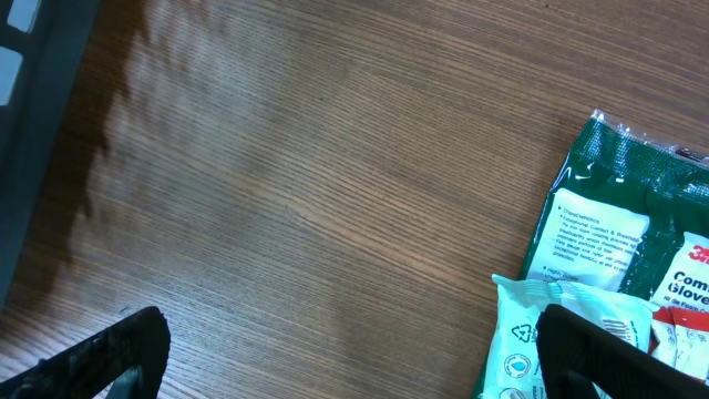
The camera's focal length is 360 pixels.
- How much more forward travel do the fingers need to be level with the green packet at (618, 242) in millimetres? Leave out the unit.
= 99
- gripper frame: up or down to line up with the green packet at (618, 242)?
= down
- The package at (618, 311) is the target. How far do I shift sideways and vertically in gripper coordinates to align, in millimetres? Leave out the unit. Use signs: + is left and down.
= -139, 63
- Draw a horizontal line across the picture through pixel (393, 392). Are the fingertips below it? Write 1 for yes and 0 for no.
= 0
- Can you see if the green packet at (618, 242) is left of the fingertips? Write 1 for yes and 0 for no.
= 0
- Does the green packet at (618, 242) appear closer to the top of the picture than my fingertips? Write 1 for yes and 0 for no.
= 1
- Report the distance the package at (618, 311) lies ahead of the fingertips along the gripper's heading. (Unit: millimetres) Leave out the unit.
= 72
